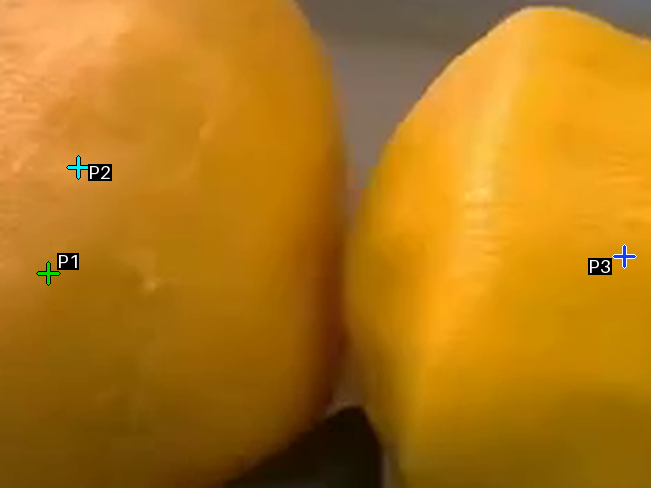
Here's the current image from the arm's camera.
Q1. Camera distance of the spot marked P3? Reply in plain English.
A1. Measured from the camera, the spot marked P3 is 8.1cm away.

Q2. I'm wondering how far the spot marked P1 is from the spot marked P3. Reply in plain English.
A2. The distance separating the spot marked P3 and the spot marked P1 is roughly 5.4cm.

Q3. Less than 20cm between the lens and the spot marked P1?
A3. Yes.

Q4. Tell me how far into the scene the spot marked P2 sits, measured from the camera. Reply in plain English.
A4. Looking through the camera, the spot marked P2 is about 9.2cm away.

